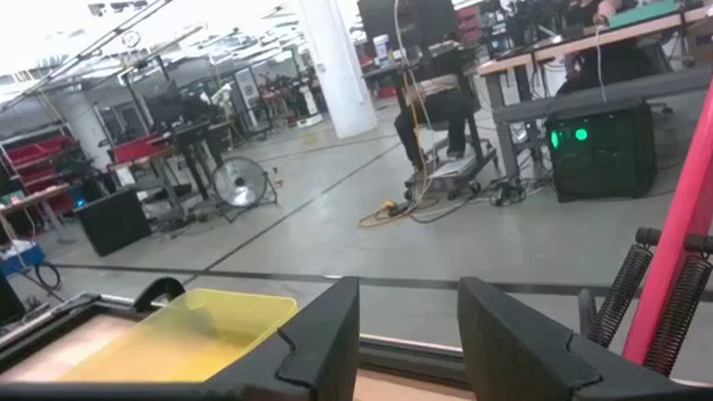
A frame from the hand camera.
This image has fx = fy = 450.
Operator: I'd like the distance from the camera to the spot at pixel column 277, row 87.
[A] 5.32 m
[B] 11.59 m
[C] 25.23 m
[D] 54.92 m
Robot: [A]
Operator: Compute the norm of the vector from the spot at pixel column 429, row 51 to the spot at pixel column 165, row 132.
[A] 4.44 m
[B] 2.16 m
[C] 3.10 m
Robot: [C]
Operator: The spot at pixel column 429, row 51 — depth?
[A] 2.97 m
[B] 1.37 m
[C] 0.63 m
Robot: [A]
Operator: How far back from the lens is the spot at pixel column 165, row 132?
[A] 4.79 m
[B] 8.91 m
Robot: [A]
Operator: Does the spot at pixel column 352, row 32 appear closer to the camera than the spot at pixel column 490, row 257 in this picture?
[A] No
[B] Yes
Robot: [A]
